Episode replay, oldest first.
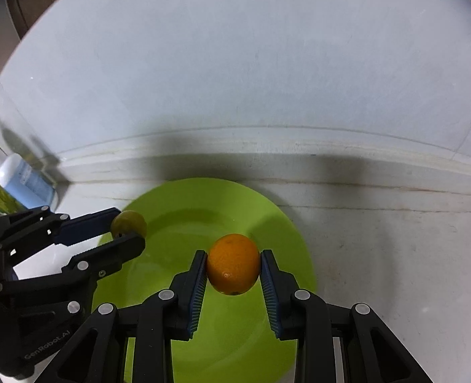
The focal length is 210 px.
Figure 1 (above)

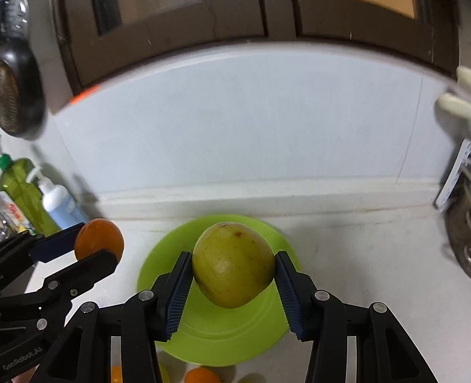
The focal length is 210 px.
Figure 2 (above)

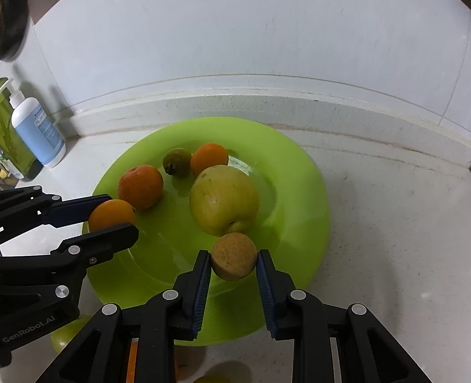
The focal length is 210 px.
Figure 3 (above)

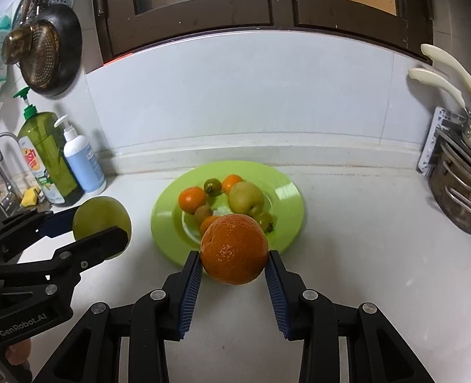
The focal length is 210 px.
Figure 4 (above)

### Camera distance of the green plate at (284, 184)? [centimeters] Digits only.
31.9

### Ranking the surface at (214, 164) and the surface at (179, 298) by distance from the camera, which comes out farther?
surface at (214, 164)

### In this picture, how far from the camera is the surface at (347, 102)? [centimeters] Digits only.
30.9

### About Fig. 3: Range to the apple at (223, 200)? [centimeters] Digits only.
13.0

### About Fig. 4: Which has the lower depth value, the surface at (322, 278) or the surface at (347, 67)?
surface at (322, 278)

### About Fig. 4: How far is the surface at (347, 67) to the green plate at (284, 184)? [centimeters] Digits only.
23.8

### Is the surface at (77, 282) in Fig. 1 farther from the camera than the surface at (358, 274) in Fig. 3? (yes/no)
no

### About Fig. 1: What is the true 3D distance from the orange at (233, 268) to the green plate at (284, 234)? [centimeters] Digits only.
8.0

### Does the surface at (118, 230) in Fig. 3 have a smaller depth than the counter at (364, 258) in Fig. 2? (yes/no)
yes

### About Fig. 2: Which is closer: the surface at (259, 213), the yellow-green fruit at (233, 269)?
yellow-green fruit at (233, 269)

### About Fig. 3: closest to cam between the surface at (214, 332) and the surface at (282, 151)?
surface at (214, 332)

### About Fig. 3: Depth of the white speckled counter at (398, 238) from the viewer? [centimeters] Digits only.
14.5

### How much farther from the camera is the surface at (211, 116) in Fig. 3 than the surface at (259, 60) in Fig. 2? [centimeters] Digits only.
4.4

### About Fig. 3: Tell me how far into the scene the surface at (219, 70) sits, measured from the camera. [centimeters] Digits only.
20.7

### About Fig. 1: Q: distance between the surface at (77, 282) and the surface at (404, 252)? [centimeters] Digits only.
26.9

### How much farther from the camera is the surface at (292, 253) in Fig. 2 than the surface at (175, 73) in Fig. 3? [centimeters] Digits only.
4.4

